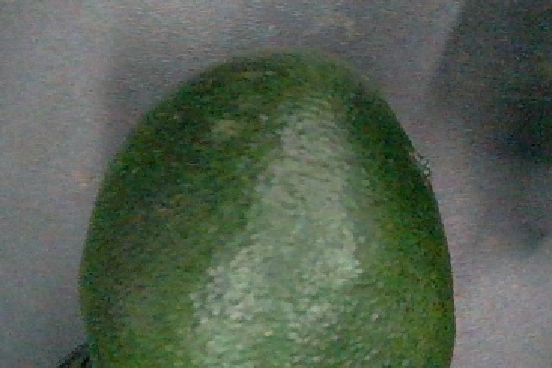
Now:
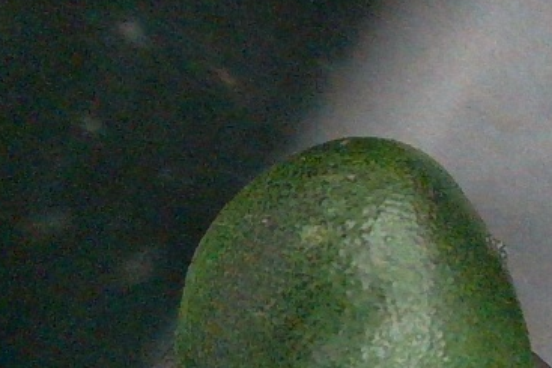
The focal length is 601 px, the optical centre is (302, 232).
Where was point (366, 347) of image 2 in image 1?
moved
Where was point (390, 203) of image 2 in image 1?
moved
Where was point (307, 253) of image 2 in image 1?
moved
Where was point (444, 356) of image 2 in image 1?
moved
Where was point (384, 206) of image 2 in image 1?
moved
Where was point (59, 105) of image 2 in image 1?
out of view
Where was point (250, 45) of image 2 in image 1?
out of view
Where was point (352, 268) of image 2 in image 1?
moved
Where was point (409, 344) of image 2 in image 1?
moved
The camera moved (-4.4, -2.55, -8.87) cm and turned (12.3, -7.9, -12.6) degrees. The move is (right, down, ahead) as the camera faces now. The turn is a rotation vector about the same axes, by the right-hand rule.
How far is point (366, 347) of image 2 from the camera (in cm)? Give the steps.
Match in image 1: it moved, so can't triangulate
Estimated depth ≈ 7.4 cm
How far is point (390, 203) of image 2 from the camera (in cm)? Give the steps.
Match in image 1: it moved, so can't triangulate
Estimated depth ≈ 8.0 cm
